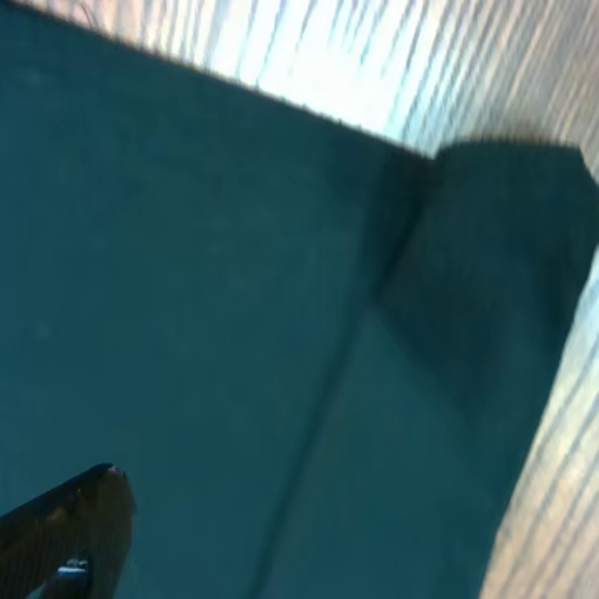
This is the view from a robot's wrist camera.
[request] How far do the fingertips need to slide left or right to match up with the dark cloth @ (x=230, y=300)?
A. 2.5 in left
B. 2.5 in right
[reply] A
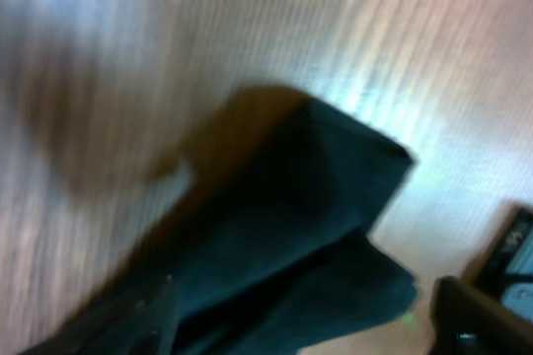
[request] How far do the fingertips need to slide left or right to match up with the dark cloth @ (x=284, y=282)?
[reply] 0.4 in left
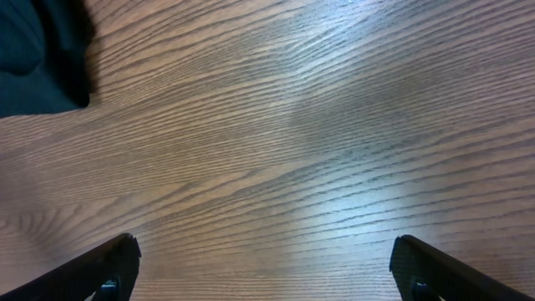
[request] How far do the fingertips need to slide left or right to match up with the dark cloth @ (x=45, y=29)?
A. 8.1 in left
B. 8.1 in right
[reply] A
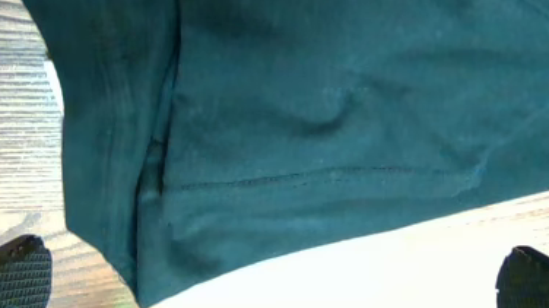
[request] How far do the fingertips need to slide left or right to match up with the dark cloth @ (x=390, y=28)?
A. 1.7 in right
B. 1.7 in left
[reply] A
